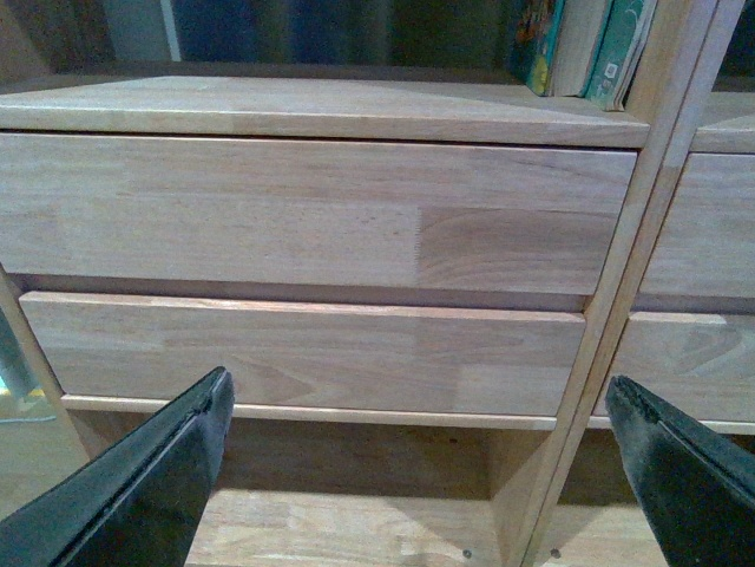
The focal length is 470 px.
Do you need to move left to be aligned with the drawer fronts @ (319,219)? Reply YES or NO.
YES

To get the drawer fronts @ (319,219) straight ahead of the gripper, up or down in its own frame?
down

